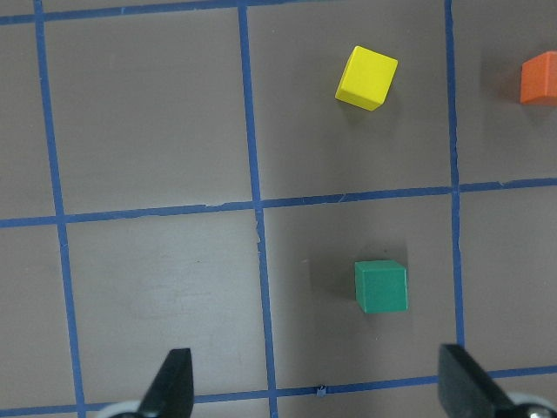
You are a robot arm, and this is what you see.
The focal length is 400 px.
**Question:** How far left/right must the TCP travel to sit in line with the orange block in cm? Reply in plain English.
**Answer:** About 27.7 cm to the right.

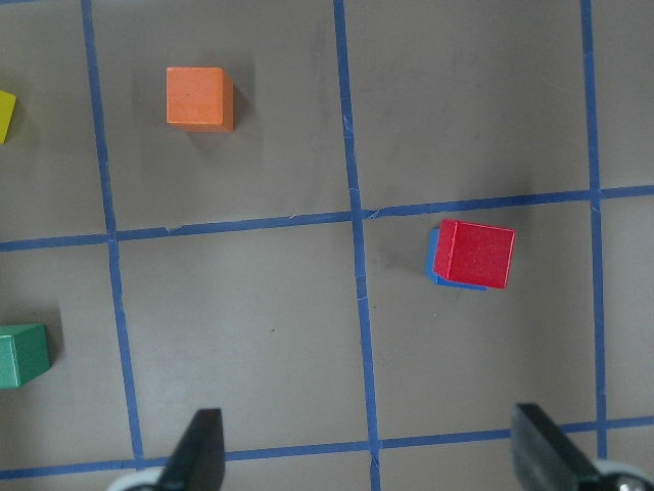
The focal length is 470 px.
**Question:** How far left/right must the TCP travel to sit in line with the red block in cm? Reply in plain English.
**Answer:** About 10.5 cm to the right.

